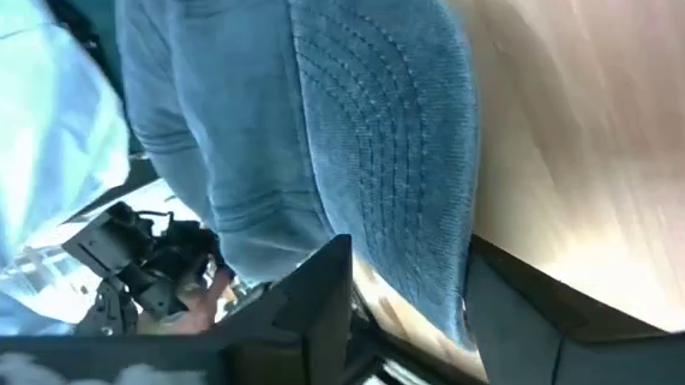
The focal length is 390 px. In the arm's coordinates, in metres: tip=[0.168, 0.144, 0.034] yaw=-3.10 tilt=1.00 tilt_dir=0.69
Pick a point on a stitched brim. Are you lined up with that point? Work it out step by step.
Stitched brim: at (396, 155)
Spot straight below the gripper: (425, 247)
Error right in the picture ≈ -0.021 m
Error up in the picture ≈ 0.015 m
Picture right, in the arm's axes = (cos(yaw), sin(yaw)) = (cos(-3.10), sin(-3.10)) = (-0.999, -0.042)
Picture up, in the arm's axes = (-sin(yaw), cos(yaw)) = (0.042, -0.999)
Move = error right × picture right + error up × picture up = -0.021 × (-0.999, -0.042) + 0.015 × (0.042, -0.999) = (0.022, -0.014) m
Goal = tip + move = (0.168, 0.144) + (0.022, -0.014) = (0.190, 0.130) m
Length of the move = √(0.022² + (-0.014)²) = 0.026 m
Lined up (within 0.02 m)? 0.026 ≥ 0.02, so no
